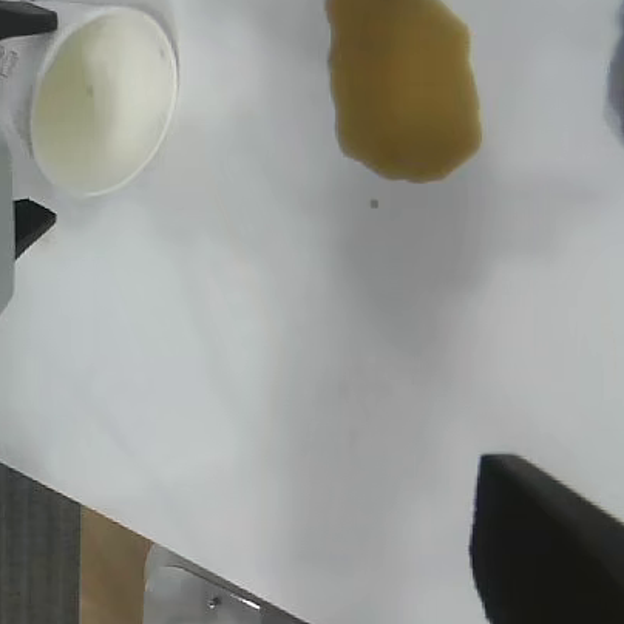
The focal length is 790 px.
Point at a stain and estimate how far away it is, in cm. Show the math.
Position in the image: (406, 99)
Endpoints: (331, 75), (469, 65)
Span in the image = √((469 - 331)² + (75 - 65)²) = 138 px
Real span ≈ 5.9 cm
Depth = focal length × real span / span in the image = 790 × 5.9 / 138 = 33.8 cm
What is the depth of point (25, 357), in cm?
47.8
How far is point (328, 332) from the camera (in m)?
0.359
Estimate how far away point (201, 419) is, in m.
0.406
